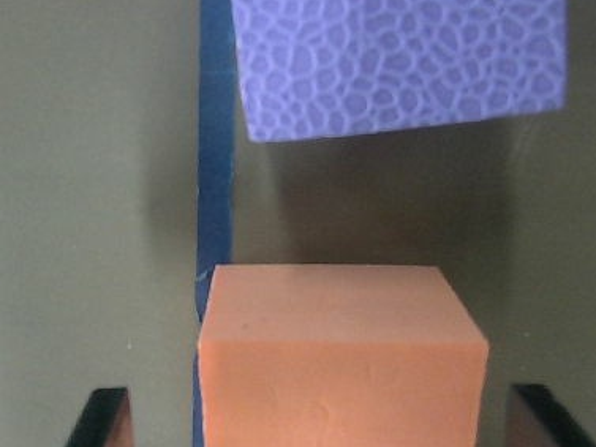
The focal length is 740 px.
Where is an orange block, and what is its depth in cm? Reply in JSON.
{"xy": [342, 370], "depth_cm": 15.1}
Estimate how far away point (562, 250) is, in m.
0.206
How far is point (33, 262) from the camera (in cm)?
21.5
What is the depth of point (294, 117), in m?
0.136
